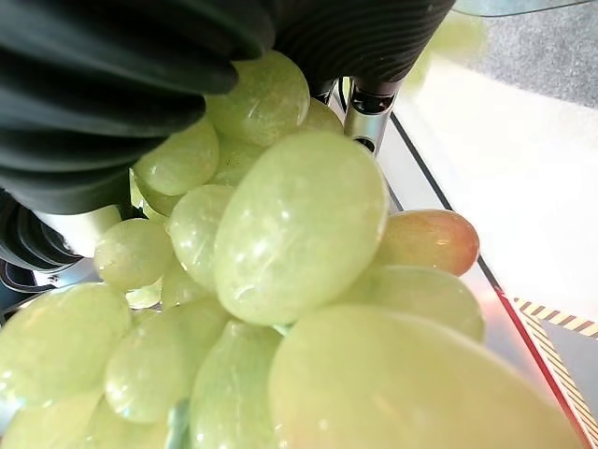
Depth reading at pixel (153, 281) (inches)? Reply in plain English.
Close to 2.8 inches.
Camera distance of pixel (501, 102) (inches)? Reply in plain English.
About 38.5 inches from the camera.
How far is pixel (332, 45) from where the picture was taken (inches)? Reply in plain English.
I'd say 2.6 inches.
